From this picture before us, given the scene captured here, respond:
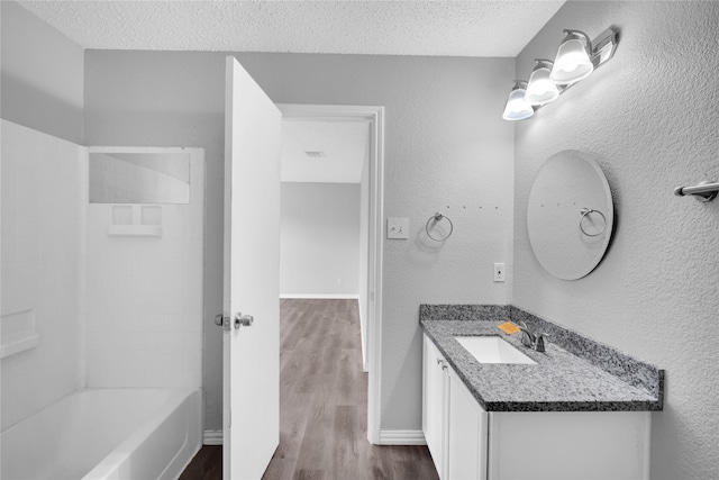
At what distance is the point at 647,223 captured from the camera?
3.77 feet

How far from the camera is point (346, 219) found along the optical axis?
6.98m

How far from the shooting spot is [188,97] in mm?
2059

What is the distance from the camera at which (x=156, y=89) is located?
6.74 ft

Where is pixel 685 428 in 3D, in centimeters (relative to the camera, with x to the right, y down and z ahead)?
(95, 55, 102)

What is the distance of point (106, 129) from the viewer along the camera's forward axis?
206 cm

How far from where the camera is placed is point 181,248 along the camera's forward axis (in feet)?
6.72

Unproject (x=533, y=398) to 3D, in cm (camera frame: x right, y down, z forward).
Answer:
(53, 49, 108)

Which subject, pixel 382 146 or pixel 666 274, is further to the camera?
pixel 382 146

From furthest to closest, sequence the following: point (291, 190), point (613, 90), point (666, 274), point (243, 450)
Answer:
point (291, 190), point (243, 450), point (613, 90), point (666, 274)

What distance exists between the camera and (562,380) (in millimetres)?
1222

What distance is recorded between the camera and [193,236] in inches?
80.8

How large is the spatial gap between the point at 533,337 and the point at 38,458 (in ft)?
7.84

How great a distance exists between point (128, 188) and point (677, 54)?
251 cm

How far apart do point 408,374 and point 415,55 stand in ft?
6.21

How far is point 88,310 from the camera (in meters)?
2.03

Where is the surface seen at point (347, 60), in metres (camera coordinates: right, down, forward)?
(-0.07, -1.06, 2.06)

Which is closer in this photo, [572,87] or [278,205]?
[572,87]

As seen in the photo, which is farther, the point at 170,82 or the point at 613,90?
the point at 170,82

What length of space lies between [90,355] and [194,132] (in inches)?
56.6

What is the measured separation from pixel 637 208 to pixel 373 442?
1.81m

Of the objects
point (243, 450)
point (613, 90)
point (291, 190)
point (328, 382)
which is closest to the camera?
point (613, 90)

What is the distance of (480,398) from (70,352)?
217 cm
